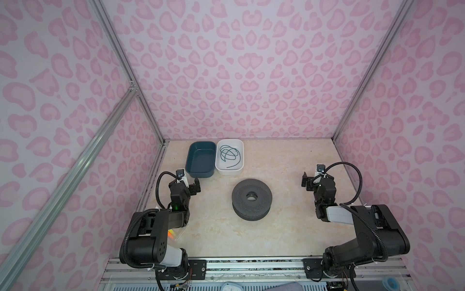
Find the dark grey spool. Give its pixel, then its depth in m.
(251, 198), 0.948 m
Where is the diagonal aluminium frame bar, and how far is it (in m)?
(58, 198), 0.532 m
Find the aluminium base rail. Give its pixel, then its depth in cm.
(111, 270), 76.9 cm
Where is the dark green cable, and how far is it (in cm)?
(227, 152), 115.0 cm
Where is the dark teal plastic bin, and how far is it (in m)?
(202, 157), 1.141 m
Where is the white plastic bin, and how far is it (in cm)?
(229, 155), 109.5 cm
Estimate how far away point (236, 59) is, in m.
0.884
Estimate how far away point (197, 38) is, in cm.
81.5
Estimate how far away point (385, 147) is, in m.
0.858
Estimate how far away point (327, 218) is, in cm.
68.2
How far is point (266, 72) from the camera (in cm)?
92.9
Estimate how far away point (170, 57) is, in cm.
86.6
